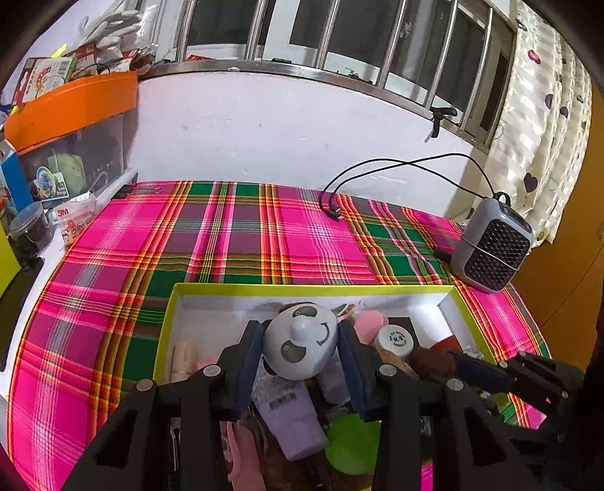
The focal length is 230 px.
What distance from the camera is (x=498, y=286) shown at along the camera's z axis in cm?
25.8

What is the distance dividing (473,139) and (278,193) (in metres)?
0.599

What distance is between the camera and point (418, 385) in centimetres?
7.0

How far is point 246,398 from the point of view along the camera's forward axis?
0.249 ft

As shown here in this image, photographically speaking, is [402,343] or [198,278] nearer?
[402,343]

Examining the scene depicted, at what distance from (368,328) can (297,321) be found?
6.6 centimetres

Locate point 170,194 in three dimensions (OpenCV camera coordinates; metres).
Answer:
(-0.202, -0.111, 0.311)

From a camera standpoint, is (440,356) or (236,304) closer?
(440,356)

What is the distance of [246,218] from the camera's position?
0.294 meters

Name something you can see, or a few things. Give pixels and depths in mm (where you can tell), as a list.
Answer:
- black cable (394, 166)
- grey panda-face toy (301, 346): 109 mm
- orange-lidded clear bin (72, 125)
- purple tube (289, 419): 93 mm
- lime-rimmed white box (313, 290): 184 mm
- grey mini heater (491, 249): 239 mm

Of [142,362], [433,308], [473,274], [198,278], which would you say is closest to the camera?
[142,362]

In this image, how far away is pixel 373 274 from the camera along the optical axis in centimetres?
26.0

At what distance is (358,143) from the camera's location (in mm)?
451

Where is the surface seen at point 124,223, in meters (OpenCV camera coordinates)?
(-0.237, -0.057, 0.244)

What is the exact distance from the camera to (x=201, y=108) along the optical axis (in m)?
0.349

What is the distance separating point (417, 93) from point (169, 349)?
0.714m

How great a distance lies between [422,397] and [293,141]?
0.480m

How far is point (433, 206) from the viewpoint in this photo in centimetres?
59.2
